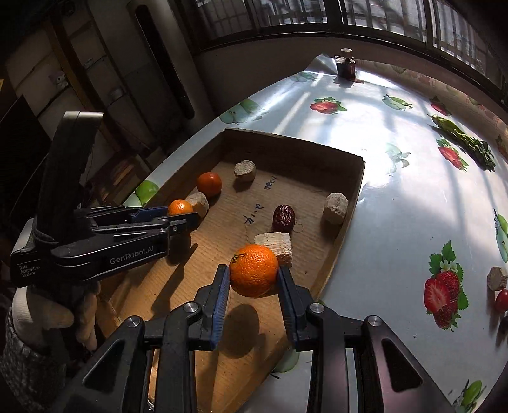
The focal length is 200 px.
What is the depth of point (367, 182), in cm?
19.9
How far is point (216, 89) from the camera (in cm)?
158.6
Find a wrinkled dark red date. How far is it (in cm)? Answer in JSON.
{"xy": [283, 222], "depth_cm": 17.6}
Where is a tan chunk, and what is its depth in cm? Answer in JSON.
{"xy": [336, 204], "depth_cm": 16.5}
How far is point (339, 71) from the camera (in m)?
0.402
